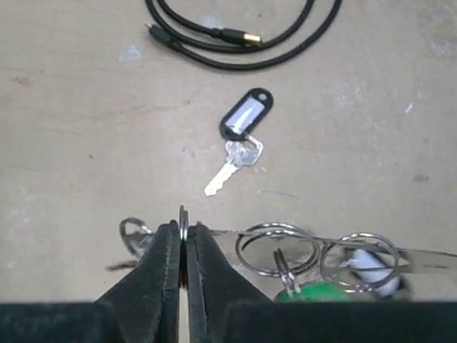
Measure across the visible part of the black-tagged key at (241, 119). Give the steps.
Real span ≈ 4.9 cm
Edge pixels: (225, 138), (267, 90)
Apparent span = √((267 - 225)² + (138 - 90)²) = 64 px
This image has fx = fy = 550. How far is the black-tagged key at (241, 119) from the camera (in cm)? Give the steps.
Depth = focal length × real span / apparent span = 550 × 4.9 / 64 = 42.1 cm
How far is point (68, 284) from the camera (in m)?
0.37
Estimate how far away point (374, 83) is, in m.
0.41
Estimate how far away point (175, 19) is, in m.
0.43
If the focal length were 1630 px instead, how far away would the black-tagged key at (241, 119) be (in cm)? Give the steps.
Depth = focal length × real span / apparent span = 1630 × 4.9 / 64 = 124.8 cm
